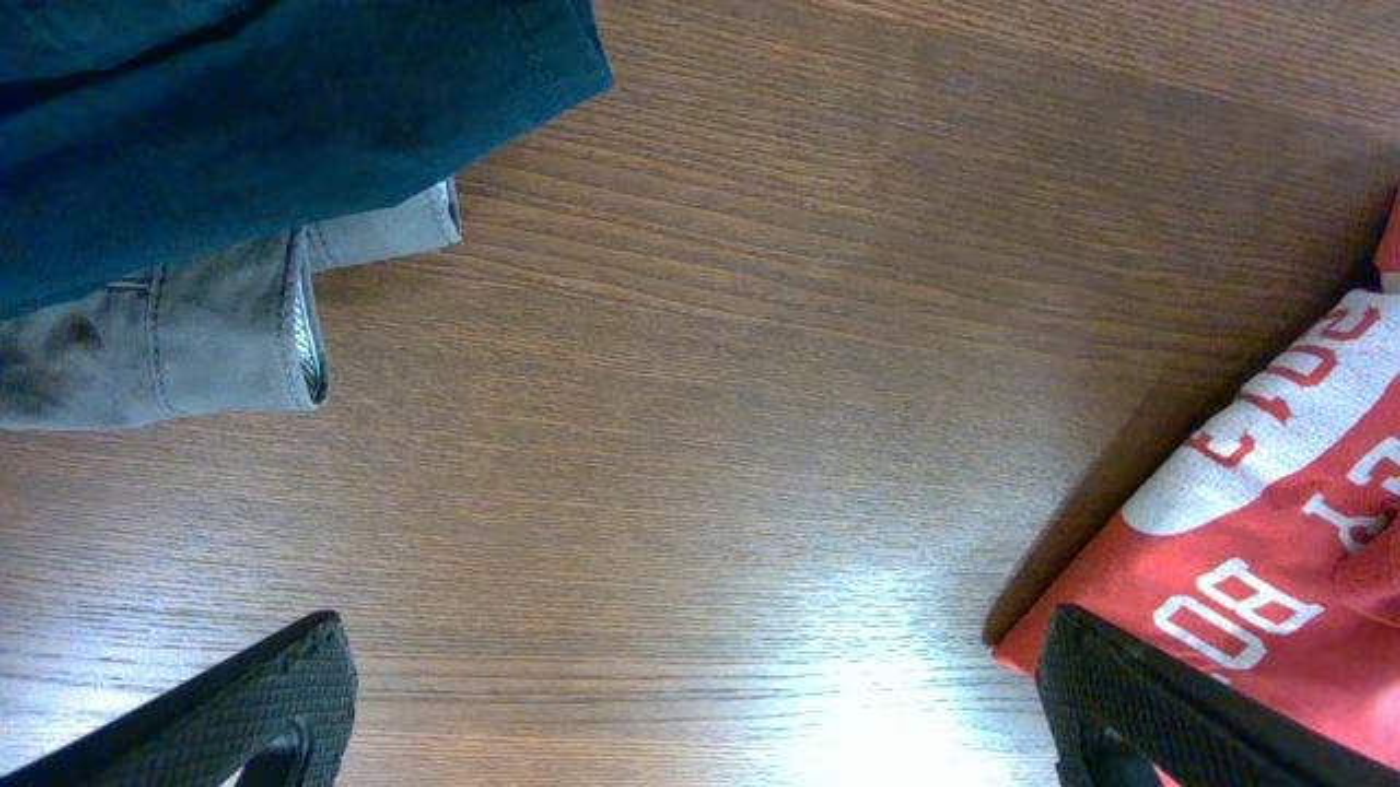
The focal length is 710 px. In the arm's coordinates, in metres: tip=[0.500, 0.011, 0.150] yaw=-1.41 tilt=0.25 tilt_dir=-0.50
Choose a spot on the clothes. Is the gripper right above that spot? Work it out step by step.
Clothes: pixel (1293, 503)
Spot straight below the gripper: (628, 374)
Error right in the picture ~ 0.246 m
Error up in the picture ~ -0.049 m
Picture right, in the arm's axes = (cos(yaw), sin(yaw)) = (cos(-1.41), sin(-1.41)) = (0.160, -0.987)
Picture up, in the arm's axes = (-sin(yaw), cos(yaw)) = (0.987, 0.160)
Move = error right * picture right + error up * picture up = 0.246 * (0.160, -0.987) + (-0.049) * (0.987, 0.160) = (-0.009, -0.251) m
Target = tip + move = (0.500, 0.011) + (-0.009, -0.251) = (0.491, -0.240) m
Distance to move = sqrt((-0.009)**2 + (-0.251)**2) = 0.251 m
Lined up (within 0.02 m)? 0.251 >= 0.02, so no
